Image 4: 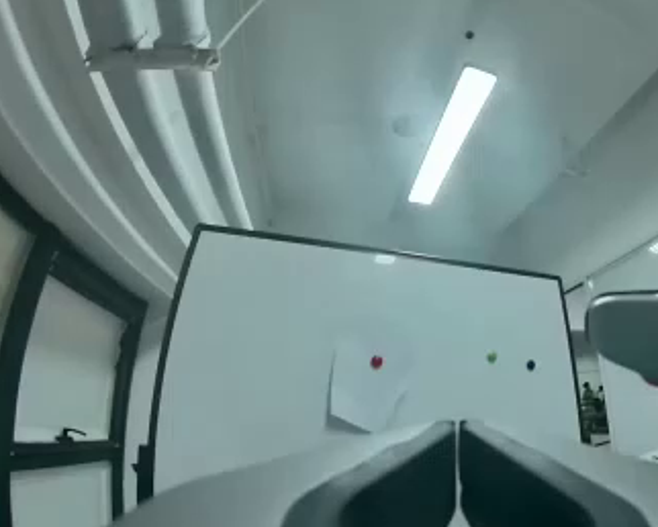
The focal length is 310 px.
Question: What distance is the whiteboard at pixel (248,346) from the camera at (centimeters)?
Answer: 75.4

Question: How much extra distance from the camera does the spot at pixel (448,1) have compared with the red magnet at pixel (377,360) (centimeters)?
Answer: 73.3

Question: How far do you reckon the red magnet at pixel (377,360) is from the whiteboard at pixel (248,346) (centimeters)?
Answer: 30.8

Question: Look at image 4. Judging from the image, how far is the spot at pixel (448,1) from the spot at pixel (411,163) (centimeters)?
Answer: 143.3

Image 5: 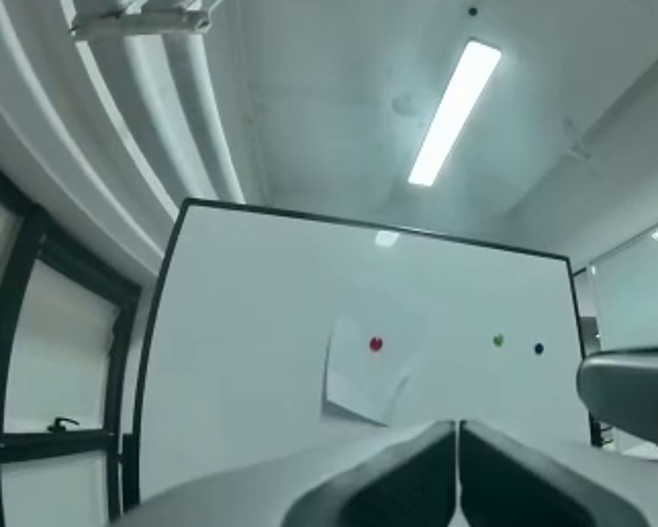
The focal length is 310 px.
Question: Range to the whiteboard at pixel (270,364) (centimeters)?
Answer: 67.5

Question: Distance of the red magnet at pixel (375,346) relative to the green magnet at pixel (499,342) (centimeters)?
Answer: 33.0

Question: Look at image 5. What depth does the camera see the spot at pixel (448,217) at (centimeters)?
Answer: 342.0

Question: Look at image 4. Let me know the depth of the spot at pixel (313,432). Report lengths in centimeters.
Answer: 66.7

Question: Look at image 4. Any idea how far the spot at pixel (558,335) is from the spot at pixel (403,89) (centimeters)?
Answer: 204.9

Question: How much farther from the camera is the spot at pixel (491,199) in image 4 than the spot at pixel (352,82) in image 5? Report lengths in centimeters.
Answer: 66.0

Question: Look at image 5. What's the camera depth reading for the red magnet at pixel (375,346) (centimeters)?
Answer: 69.4

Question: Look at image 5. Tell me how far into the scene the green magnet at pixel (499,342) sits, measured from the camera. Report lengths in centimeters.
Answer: 69.4

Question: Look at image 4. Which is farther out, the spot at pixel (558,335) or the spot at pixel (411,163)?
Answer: spot at pixel (411,163)

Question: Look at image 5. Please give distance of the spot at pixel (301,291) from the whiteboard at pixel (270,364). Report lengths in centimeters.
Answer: 17.7

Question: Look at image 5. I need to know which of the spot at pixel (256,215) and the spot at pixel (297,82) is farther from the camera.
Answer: spot at pixel (297,82)

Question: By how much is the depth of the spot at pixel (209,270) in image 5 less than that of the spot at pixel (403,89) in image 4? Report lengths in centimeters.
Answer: 133.4

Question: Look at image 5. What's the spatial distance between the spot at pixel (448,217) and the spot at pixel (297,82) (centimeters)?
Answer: 217.7

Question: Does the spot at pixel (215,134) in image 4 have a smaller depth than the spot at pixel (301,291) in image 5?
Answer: no

